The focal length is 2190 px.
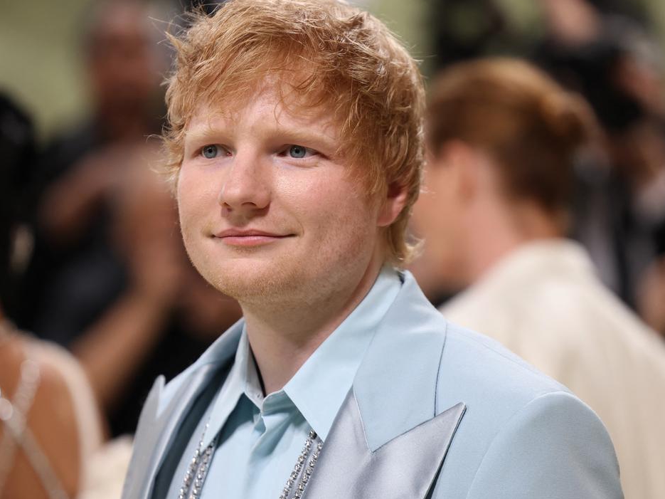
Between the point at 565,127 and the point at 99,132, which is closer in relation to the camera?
the point at 565,127

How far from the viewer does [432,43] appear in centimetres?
1033

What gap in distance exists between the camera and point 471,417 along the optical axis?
7.35 ft

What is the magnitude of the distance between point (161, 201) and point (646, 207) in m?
2.54

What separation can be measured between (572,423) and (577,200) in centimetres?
802

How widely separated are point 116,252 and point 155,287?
0.26 m

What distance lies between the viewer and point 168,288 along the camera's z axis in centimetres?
915

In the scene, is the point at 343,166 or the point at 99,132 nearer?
the point at 343,166

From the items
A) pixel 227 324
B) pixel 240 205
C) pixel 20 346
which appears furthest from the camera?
pixel 227 324

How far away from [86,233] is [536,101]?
467 centimetres

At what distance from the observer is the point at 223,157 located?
250cm

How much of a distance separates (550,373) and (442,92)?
0.89 meters

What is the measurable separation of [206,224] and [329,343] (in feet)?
0.65

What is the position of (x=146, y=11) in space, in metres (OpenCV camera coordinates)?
(-0.81, -1.04, 9.61)

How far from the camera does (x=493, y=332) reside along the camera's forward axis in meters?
4.45

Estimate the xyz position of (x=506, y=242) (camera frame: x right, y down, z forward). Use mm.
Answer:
(387, -16, 4902)

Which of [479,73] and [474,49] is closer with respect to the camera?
[479,73]

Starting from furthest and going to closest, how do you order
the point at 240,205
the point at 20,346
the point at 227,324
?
the point at 227,324 > the point at 20,346 > the point at 240,205

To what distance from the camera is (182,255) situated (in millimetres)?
9256

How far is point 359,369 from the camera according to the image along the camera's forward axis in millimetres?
2437

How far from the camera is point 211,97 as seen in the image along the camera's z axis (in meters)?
2.47

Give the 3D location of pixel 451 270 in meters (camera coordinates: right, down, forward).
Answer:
(0.29, 0.05, 5.28)

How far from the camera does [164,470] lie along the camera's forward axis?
2.78 meters
